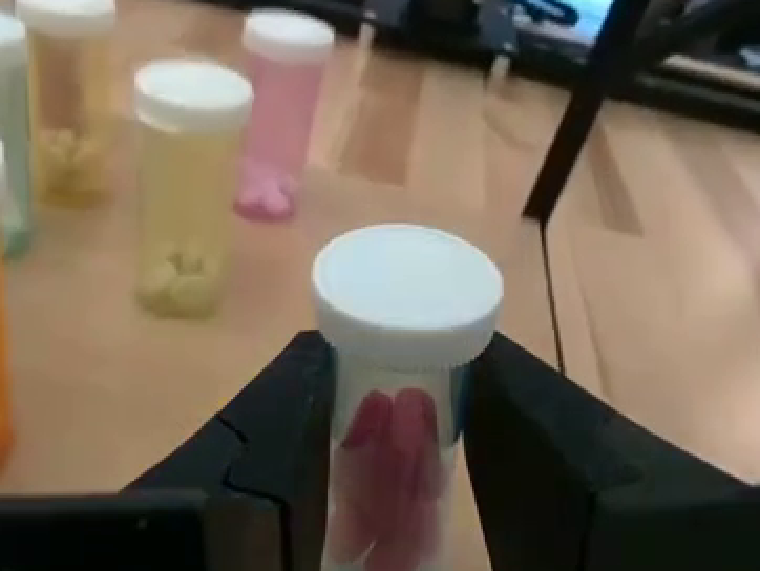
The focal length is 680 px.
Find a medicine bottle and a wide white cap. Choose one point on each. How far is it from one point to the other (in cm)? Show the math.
Medicine bottle: at (196, 97), depth ~ 14.6 cm
Wide white cap: at (410, 288), depth ~ 9.1 cm
Gap in the image plane ~ 5.4 cm
Depth gap = 14.6 - 9.1 = 5.5 cm
Distance = sqrt(gap in the image plane**2 + depth gap**2) = sqrt(5.4**2 + 5.5**2) = 7.7 cm
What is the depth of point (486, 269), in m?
0.096
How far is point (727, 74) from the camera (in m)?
0.585
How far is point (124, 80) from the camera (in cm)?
39.4
